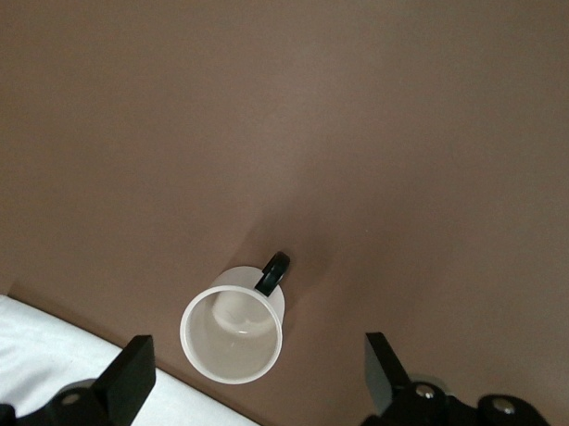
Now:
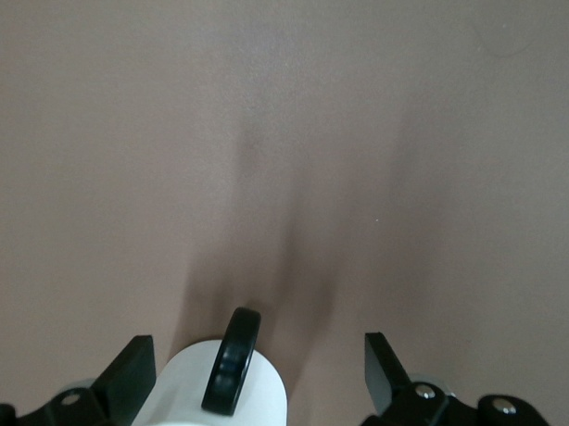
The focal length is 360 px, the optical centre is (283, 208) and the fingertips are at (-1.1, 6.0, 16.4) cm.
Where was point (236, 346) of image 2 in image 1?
[278, 267]
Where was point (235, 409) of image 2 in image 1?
[267, 297]
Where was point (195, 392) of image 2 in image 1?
[251, 282]
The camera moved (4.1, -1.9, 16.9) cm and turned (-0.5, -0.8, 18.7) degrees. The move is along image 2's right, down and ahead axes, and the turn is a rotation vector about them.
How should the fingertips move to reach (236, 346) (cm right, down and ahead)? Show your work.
In image 1: (278, 267)
Lens distortion: small
With the camera's turn undone = (278, 267) rotated by (0.5, 0.8, -18.7) degrees = (302, 262)
Shift in y = 262 - 346 = -84 px
Pixels from centre = 262 - 208 = 54 px
Depth = (focal length * move down - pixels from centre * move ahead) / shift = (360 * (-1.9) - 54 * 16.9) / (-84) = (-684 - 912.6) / (-84) = -1596.6 / (-84) = 19.0 cm
Right of the camera = (x - centre x) * depth / focal length = (236 - 283) * 19.0 / 360 = -2.5 cm
Down from the camera = (y - centre y) * depth / focal length = (346 - 208) * 19.0 / 360 = 7.3 cm
From the fingertips = (right, down, depth) - fingertips = (-2.5, 7.3, 19.0) - (-1.1, 6.0, 16.4) = (-1.4, 1.3, 2.6) cm
Between the fingers? no
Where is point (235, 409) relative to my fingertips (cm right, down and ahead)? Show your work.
In image 1: (267, 297)
Lens distortion: small
With the camera's turn undone = (267, 297) rotated by (0.5, 0.8, -18.7) degrees = (301, 293)
Shift in y = 293 - 409 = -116 px
Pixels from centre = 293 - 208 = 85 px
Depth = (focal length * move down - pixels from centre * move ahead) / shift = (360 * (-1.9) - 85 * 16.9) / (-116) = (-684 - 1436.5) / (-116) = -2120.5 / (-116) = 18.3 cm
Right of the camera = (x - centre x) * depth / focal length = (235 - 283) * 18.3 / 360 = -2.4 cm
Down from the camera = (y - centre y) * depth / focal length = (409 - 208) * 18.3 / 360 = 10.2 cm
From the fingertips = (right, down, depth) - fingertips = (-2.4, 10.2, 18.3) - (-1.1, 6.0, 16.4) = (-1.3, 4.2, 1.9) cm
Between the fingers? no
